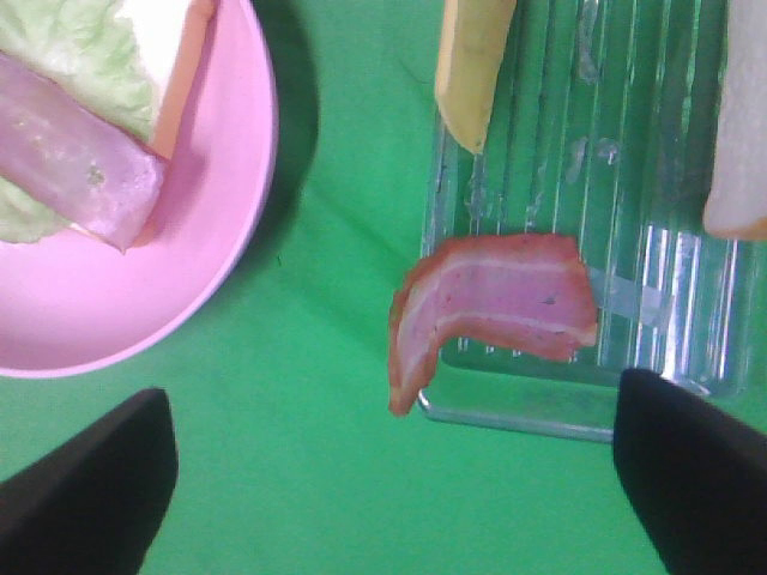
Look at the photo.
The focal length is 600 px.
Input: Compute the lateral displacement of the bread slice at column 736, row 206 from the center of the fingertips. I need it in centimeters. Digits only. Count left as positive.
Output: -12.2
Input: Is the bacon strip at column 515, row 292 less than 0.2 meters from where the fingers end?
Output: Yes.
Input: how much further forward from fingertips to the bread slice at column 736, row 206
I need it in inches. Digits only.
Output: 3.8
